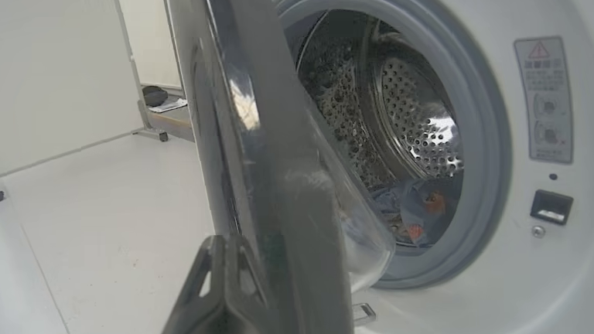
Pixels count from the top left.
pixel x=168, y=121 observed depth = 210 centimeters
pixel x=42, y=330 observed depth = 80 centimeters
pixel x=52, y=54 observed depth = 155 centimeters
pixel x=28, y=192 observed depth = 155 centimeters
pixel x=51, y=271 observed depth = 101 centimeters
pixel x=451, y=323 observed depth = 39 centimeters
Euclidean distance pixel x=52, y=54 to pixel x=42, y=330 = 126 centimeters
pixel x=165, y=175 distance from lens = 165 centimeters
